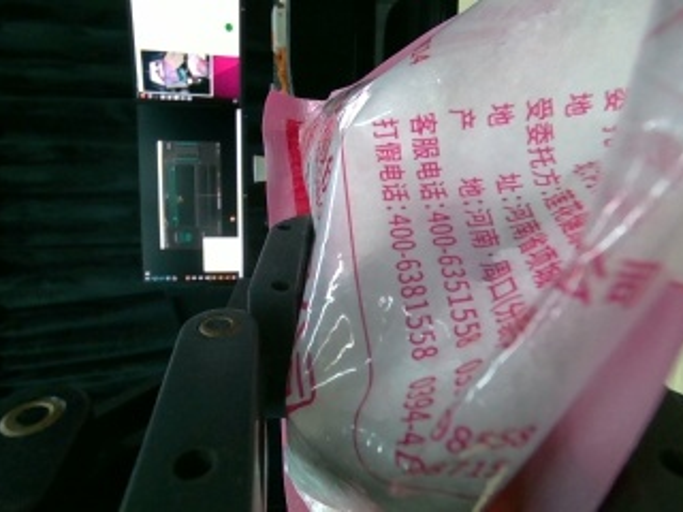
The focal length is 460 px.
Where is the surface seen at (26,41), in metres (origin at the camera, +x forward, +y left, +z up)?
(1.866, 1.270, 0.866)

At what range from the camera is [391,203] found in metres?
0.092

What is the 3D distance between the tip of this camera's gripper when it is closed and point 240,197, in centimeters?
176.9

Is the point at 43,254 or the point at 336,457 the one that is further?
the point at 43,254

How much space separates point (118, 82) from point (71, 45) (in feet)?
0.756

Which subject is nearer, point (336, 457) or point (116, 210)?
point (336, 457)

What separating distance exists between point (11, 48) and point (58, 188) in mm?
582

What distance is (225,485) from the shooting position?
49mm

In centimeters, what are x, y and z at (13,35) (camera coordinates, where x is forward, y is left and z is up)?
(186.0, 131.7, 88.9)

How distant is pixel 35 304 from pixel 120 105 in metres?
0.920

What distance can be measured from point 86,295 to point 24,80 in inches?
35.97

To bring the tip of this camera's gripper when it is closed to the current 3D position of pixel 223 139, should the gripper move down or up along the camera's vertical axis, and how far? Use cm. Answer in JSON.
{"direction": "up", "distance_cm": 44.9}

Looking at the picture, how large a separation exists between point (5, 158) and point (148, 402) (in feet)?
7.631

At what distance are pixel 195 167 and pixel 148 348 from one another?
82.8cm

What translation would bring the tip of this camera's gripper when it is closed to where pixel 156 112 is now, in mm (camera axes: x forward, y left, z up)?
(1687, 720, 553)

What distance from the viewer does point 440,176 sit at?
93mm

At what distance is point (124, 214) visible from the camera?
1.957m

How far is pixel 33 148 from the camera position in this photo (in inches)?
75.23

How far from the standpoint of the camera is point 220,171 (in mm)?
1817

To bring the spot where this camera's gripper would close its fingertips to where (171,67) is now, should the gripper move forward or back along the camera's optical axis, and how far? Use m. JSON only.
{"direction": "forward", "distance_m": 1.658}

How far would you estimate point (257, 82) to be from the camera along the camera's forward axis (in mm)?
1793

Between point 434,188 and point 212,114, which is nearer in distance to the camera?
point 434,188

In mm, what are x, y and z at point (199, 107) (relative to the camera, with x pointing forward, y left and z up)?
(1797, 550, 575)

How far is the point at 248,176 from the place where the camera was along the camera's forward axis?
71.70 inches

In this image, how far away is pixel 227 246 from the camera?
72.57 inches
